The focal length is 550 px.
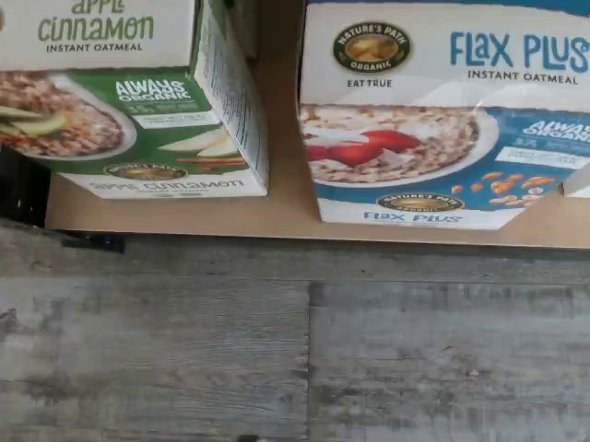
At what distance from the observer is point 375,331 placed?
0.474m

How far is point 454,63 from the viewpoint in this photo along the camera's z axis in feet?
0.684

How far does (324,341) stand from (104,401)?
7.87 inches

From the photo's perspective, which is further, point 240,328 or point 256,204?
point 240,328

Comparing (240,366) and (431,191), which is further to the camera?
(240,366)

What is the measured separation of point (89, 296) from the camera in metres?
0.505

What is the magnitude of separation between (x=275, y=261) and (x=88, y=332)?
179 mm

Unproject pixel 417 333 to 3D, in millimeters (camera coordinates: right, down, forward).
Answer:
(97, 87, 470)

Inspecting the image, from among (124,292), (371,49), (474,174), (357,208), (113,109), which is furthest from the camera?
(124,292)

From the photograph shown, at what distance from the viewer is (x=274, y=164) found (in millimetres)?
421

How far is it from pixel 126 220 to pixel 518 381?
0.339 metres

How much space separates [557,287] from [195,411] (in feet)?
1.059

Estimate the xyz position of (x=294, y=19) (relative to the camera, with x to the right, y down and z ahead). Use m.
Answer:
(-0.007, -0.167, 0.441)

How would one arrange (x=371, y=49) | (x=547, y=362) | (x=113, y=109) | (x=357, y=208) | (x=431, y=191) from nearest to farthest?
(x=371, y=49)
(x=113, y=109)
(x=431, y=191)
(x=357, y=208)
(x=547, y=362)

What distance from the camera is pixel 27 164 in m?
0.403

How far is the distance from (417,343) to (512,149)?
26.3 cm

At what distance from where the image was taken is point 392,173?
28.1 centimetres

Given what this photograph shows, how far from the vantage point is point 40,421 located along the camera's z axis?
0.494 m

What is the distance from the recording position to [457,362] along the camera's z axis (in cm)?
46.4

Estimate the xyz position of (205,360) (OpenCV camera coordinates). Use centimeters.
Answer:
(-8.5, 11.3, 48.6)

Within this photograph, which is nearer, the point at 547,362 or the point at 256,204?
the point at 256,204

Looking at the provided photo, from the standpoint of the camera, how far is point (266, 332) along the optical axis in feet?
1.586

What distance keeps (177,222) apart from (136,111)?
181 mm
